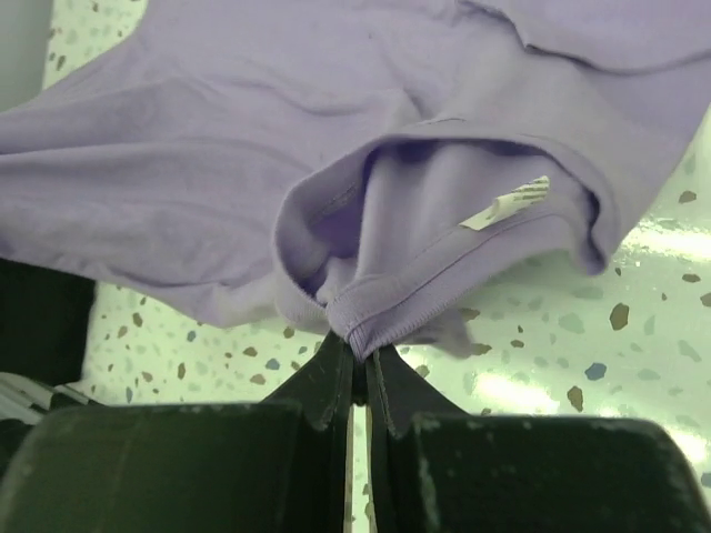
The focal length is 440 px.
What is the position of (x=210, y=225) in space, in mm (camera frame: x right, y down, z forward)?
(-139, -43, 393)

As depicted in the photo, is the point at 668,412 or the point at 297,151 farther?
the point at 297,151

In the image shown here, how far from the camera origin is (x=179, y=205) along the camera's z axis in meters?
0.391

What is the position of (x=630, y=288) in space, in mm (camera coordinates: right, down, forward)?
(199, 11, 324)

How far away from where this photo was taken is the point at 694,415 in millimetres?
305

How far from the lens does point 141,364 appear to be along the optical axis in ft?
1.811

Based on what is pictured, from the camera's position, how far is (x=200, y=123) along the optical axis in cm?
42.3

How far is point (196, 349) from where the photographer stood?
0.512m

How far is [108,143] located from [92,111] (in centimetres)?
3.2

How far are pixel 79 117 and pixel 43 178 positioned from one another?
0.242 ft

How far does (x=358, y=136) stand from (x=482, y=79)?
113mm

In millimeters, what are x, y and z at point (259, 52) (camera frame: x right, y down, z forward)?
(-109, -230, 452)

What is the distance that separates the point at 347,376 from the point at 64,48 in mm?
776

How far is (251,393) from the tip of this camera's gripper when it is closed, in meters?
0.365

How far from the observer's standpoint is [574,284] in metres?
0.340

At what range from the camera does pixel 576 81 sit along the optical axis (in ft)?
1.077

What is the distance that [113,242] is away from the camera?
0.373 m

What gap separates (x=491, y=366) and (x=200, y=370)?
13.04 inches

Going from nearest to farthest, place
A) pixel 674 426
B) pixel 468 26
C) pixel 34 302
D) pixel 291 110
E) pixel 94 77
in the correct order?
pixel 674 426
pixel 468 26
pixel 291 110
pixel 94 77
pixel 34 302

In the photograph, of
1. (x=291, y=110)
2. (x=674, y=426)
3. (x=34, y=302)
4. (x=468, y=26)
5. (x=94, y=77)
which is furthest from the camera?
(x=34, y=302)

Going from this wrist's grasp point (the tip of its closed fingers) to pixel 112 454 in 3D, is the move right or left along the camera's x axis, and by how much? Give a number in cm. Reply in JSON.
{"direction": "left", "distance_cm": 1.7}

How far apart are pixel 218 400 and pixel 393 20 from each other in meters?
0.436

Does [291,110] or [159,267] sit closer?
[159,267]

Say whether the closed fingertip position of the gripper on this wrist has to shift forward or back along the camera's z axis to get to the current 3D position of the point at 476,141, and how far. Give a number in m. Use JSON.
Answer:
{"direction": "forward", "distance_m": 0.090}

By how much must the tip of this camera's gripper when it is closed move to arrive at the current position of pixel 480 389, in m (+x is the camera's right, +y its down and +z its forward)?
(0.100, 0.080, 0.221)

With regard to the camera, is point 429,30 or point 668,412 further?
point 429,30

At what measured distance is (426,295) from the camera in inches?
5.58
